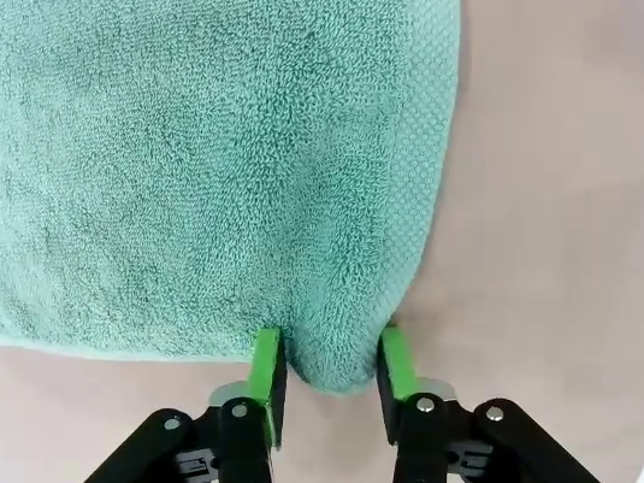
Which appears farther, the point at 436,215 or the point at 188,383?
the point at 188,383

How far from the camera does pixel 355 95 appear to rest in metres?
0.13

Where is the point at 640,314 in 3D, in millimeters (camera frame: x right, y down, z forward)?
(129, 30, 142)

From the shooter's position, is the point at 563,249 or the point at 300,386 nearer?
the point at 563,249

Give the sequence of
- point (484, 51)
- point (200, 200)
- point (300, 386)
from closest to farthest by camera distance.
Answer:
1. point (484, 51)
2. point (200, 200)
3. point (300, 386)

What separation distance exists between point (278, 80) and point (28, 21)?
10.4 cm

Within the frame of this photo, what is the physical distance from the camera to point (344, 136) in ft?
0.43

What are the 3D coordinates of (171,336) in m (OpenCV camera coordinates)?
(-0.059, 0.037, 0.161)

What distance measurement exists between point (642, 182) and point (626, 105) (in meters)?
0.03

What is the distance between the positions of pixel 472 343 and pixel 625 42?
0.12 m

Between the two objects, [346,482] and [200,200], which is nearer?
[200,200]

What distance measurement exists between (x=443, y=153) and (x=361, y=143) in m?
0.03

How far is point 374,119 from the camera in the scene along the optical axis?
12.7 cm

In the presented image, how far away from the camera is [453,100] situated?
123mm

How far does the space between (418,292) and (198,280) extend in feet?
0.25

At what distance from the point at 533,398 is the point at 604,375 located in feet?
0.11

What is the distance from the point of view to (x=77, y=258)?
0.506 feet

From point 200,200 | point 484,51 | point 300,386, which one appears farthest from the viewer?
point 300,386

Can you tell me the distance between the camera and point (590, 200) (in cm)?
13.0

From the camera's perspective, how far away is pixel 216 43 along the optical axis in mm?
124

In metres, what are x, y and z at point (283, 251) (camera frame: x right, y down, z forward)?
(-0.013, 0.003, 0.145)

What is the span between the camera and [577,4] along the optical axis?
10.9cm

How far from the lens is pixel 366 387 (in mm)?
160
